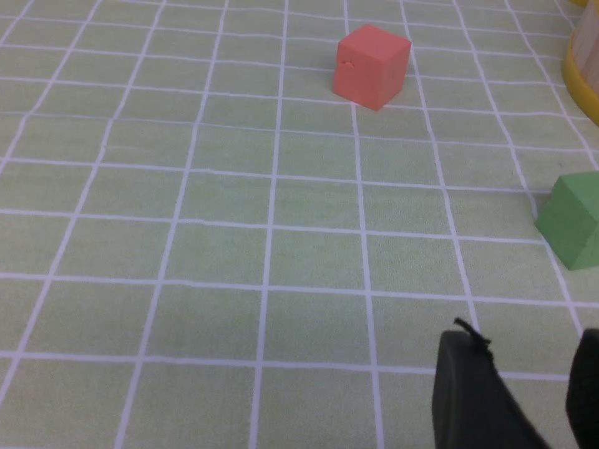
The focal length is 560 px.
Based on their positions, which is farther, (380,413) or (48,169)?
(48,169)

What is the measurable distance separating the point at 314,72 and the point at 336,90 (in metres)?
0.031

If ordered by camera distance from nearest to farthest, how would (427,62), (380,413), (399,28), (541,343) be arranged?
(380,413)
(541,343)
(427,62)
(399,28)

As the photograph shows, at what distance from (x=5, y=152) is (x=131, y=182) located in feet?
0.243

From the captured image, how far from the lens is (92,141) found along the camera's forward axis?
12.75 inches

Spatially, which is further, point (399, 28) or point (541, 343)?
point (399, 28)

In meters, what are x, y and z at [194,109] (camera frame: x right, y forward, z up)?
(-0.066, 0.354, 0.072)

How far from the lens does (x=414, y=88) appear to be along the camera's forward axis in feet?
1.279

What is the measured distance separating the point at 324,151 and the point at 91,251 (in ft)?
0.466

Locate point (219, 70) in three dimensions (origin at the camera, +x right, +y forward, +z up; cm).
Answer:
(-5.4, 38.9, 10.6)

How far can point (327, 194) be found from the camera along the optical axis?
12.09 inches

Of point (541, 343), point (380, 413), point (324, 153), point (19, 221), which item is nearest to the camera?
point (380, 413)

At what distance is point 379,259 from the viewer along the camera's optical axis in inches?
10.86

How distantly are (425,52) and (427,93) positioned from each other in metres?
0.059

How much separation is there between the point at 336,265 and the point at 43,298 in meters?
0.131

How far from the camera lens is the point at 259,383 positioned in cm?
22.4

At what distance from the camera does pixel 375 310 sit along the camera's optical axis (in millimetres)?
254

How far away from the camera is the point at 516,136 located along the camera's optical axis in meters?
0.358

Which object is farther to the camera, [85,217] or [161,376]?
[85,217]

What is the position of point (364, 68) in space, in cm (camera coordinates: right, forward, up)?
(4.0, 35.2, 9.7)

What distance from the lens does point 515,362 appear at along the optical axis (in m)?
0.239

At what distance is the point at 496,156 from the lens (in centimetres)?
34.2

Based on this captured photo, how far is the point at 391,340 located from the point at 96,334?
0.407ft
